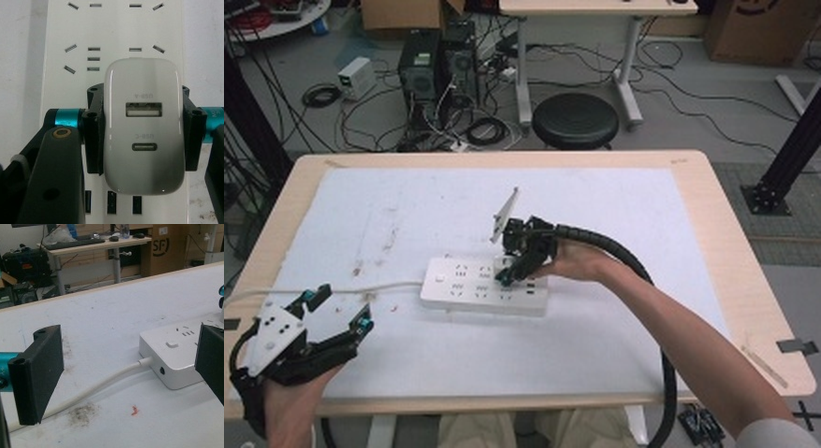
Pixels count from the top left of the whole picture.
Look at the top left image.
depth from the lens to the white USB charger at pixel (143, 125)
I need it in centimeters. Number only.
8.5
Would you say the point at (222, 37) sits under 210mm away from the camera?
yes
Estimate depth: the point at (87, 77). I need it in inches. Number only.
4.8
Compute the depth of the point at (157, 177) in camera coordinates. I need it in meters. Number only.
0.082
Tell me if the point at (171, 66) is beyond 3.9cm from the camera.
yes
